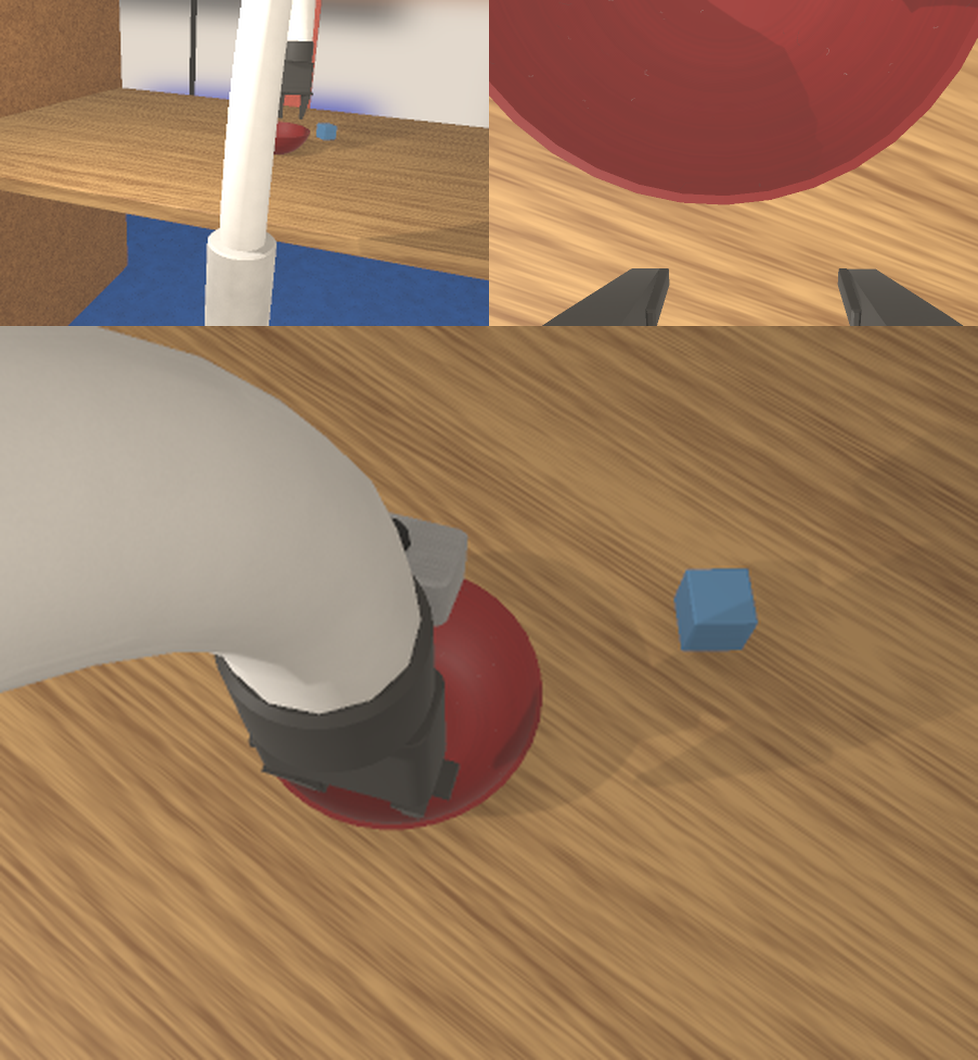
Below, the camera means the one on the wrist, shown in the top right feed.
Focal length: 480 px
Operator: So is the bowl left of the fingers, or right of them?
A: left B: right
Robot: A: left
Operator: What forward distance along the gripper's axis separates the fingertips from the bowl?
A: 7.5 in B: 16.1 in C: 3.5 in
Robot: C: 3.5 in
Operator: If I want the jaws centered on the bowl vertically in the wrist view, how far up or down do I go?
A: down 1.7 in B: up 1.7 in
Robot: B: up 1.7 in
